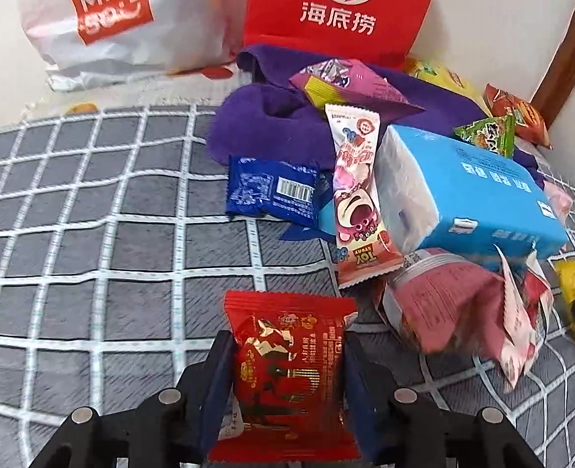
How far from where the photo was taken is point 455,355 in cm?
14.6

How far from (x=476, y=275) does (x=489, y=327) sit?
0.03 meters

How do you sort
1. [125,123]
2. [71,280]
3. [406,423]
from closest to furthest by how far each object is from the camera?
1. [406,423]
2. [71,280]
3. [125,123]

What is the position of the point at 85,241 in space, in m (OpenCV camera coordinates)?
(-0.119, 0.002, 0.150)

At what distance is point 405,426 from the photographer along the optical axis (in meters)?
0.06

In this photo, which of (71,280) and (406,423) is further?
(71,280)

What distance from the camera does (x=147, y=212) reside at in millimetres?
171

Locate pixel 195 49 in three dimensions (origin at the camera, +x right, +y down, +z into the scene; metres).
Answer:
(-0.110, -0.227, 0.306)

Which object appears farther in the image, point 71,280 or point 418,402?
point 71,280

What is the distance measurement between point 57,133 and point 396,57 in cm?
41.0

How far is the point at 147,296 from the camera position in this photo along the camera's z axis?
0.14 metres

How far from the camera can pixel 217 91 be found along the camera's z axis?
29.3 centimetres

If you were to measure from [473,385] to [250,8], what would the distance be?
1.377 feet

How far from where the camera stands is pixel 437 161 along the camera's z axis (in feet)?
0.53

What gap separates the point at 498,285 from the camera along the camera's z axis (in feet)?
0.38

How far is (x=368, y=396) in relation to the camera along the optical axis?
0.236 feet

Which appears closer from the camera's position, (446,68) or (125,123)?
(125,123)

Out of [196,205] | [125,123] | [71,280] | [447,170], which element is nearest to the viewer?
[71,280]

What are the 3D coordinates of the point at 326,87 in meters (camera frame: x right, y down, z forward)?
(0.032, -0.124, 0.231)

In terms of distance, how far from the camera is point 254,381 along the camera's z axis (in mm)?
93

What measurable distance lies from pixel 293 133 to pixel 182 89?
0.17m

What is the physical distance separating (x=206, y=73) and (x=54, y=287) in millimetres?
300

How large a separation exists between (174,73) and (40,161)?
20.1 centimetres
